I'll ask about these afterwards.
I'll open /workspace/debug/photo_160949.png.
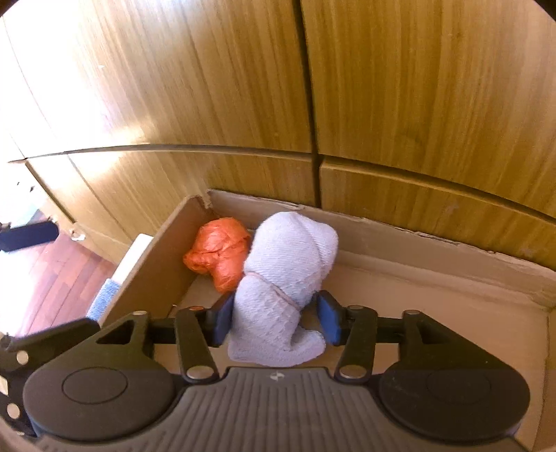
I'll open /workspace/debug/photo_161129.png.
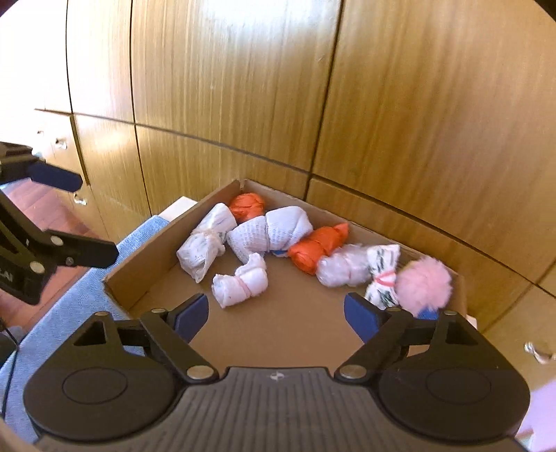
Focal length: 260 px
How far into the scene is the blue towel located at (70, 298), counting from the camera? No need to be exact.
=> Roughly 20 centimeters.
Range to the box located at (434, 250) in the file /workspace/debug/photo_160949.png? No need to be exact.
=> Roughly 13 centimeters.
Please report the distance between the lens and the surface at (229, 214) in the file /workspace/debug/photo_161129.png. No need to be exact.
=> Roughly 27 centimeters.
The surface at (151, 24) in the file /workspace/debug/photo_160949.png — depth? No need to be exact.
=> Roughly 10 centimeters.
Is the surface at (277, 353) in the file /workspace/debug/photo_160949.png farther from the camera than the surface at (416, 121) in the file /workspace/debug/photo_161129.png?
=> No.
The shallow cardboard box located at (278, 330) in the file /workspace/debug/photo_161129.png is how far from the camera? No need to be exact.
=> Roughly 20 centimeters.
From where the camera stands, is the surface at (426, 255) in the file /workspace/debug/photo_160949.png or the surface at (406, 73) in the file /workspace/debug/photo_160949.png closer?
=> The surface at (406, 73) in the file /workspace/debug/photo_160949.png.
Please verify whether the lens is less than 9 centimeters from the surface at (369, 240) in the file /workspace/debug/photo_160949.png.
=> No.
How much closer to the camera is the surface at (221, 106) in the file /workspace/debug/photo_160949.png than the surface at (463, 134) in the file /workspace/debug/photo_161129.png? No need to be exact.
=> 5 centimeters.
